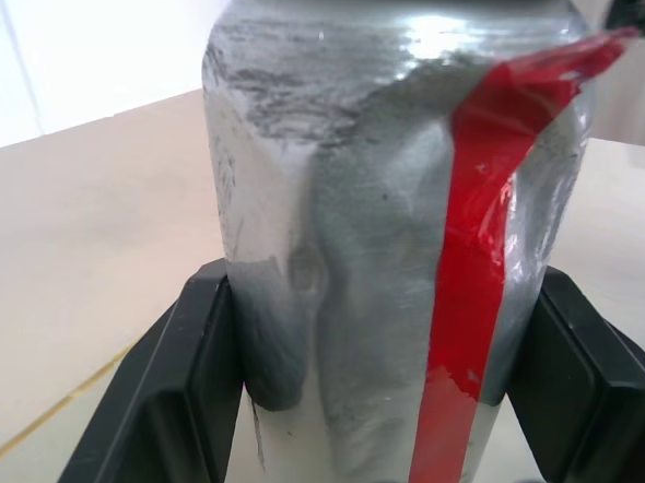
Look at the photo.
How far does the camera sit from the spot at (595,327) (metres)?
0.066 metres
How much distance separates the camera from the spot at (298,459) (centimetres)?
7.9 centimetres
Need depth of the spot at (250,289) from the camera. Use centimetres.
6.7 centimetres
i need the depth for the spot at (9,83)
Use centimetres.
48.5 centimetres
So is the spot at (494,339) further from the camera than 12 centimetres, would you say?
no
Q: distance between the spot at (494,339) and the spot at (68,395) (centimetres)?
22.4 centimetres
